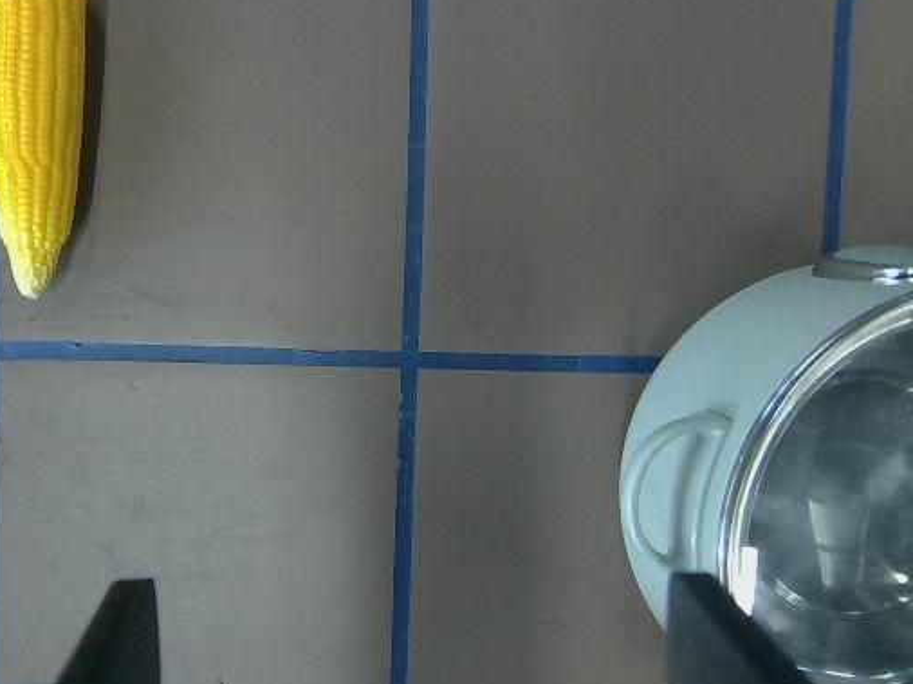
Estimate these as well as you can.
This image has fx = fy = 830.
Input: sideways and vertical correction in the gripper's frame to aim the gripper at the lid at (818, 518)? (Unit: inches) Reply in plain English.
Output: Go 9.5 inches right and 3.6 inches down.
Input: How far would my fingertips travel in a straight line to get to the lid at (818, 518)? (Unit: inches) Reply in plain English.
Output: Approximately 14.7 inches.
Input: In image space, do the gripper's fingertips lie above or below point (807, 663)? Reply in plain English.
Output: The gripper's fingertips appear above point (807, 663) in the frame.
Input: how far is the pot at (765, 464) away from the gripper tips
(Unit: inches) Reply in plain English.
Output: About 9.7 inches from the pot at (765, 464).
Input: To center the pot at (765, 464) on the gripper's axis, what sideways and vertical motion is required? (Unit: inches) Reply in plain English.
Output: The gripper should go 6.4 inches right and 1.3 inches down.
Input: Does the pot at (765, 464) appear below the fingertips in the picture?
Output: No.
